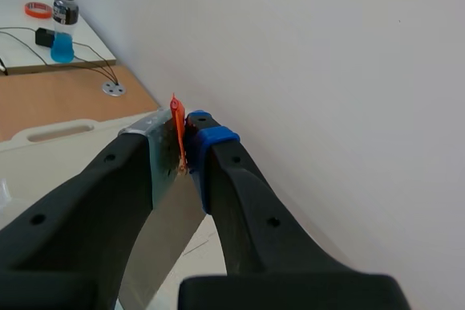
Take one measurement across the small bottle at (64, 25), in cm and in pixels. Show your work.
True size ≈ 5.6 cm
Edge pixels: (54, 25), (74, 26)
Apparent size = √((74 − 54)² + (26 − 25)²) = 20 px
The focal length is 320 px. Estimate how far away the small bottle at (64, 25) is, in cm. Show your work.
Depth = focal length × true size / apparent size = 320 × 5.6 / 20 = 89.6 cm
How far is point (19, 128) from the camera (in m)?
0.744
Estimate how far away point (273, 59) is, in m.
0.661
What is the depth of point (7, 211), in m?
0.312
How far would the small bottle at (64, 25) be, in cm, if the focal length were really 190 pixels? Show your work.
Depth = focal length × true size / apparent size = 190 × 5.6 / 20 = 53.2 cm
